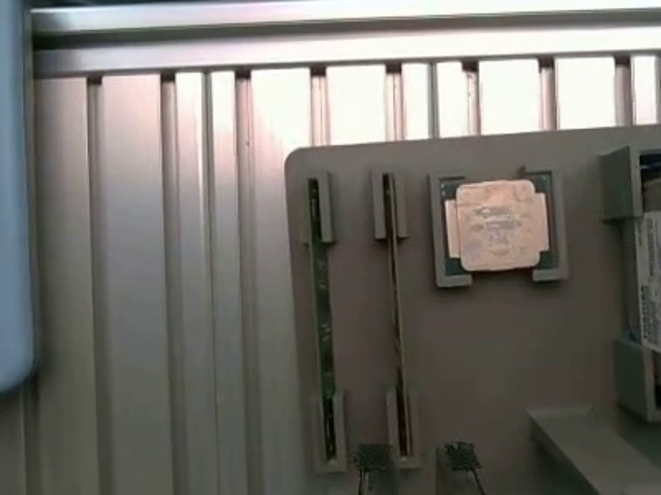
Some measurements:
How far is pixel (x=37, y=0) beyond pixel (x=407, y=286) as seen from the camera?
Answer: 887 mm.
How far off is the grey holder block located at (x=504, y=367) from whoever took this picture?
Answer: 326 mm.
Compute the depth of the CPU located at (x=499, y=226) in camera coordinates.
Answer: 313 mm.
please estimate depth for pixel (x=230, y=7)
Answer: 346 mm.
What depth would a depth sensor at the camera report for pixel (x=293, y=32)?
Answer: 345 mm.
